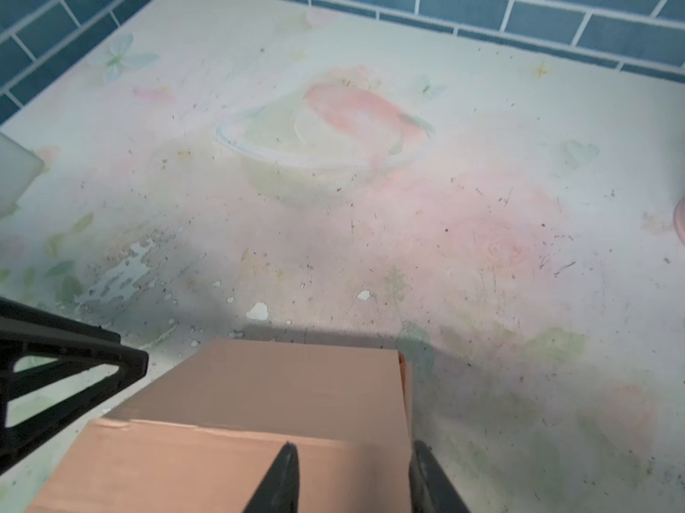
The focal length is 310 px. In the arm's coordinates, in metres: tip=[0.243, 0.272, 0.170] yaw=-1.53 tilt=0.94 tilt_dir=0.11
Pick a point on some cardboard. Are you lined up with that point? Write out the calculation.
Cardboard: pixel (162, 468)
Going straight down, the gripper lands at: (354, 457)
Error right in the picture ≈ -0.077 m
Error up in the picture ≈ -0.004 m
Picture right, in the arm's axes = (cos(yaw), sin(yaw)) = (cos(-1.53), sin(-1.53)) = (0.041, -0.999)
Picture up, in the arm's axes = (-sin(yaw), cos(yaw)) = (0.999, 0.041)
Move = error right × picture right + error up × picture up = -0.077 × (0.041, -0.999) + (-0.004) × (0.999, 0.041) = (-0.007, 0.077) m
New position = tip + move = (0.243, 0.272) + (-0.007, 0.077) = (0.236, 0.349) m
Distance to move = √((-0.007)² + 0.077²) = 0.077 m
Lined up (within 0.02 m)? 0.077 ≥ 0.02, so no
